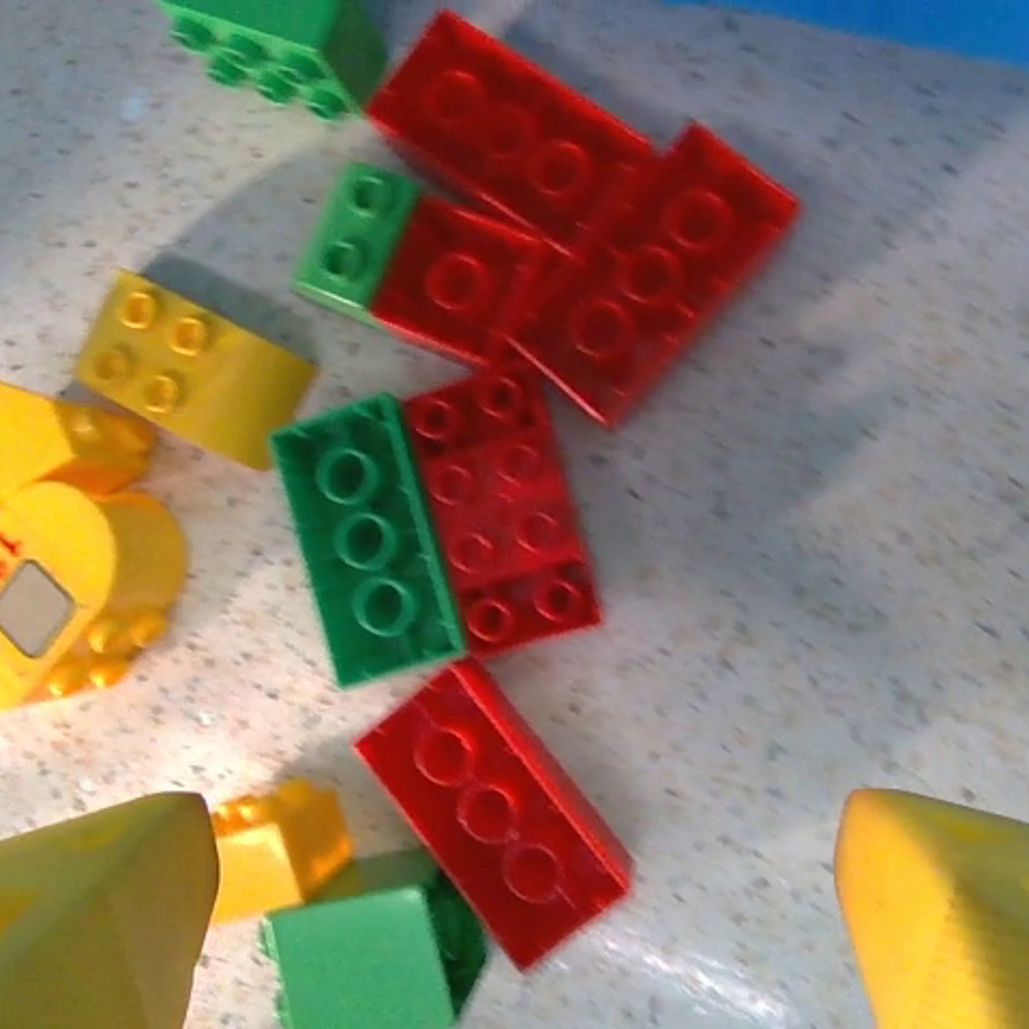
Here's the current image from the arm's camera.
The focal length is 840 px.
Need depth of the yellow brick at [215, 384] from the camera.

0.209 meters.

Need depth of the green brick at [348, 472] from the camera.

0.201 meters.

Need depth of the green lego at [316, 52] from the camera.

0.195 meters.

